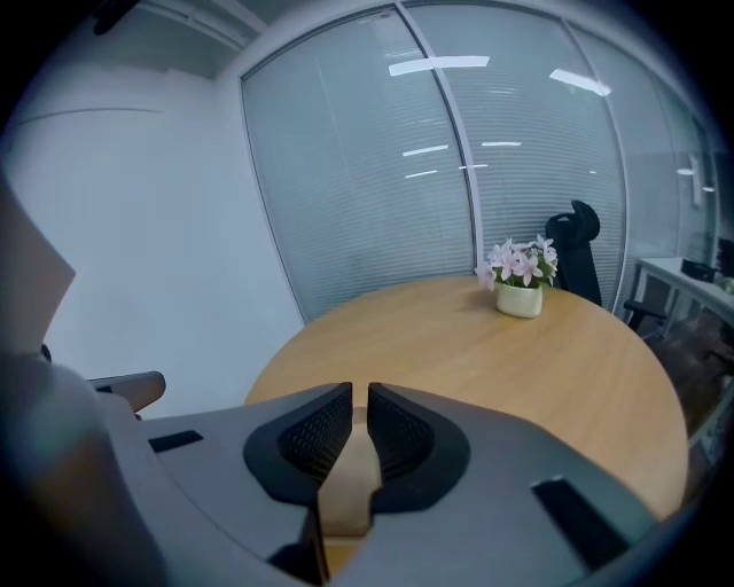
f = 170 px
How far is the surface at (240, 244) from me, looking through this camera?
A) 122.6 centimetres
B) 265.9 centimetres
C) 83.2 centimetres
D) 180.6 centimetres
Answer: C)
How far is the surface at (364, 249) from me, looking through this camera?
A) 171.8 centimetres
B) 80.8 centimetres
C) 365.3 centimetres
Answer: B)
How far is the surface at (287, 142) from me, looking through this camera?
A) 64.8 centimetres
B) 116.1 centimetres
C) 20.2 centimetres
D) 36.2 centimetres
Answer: A)
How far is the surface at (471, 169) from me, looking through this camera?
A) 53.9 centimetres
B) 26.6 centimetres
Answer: A)
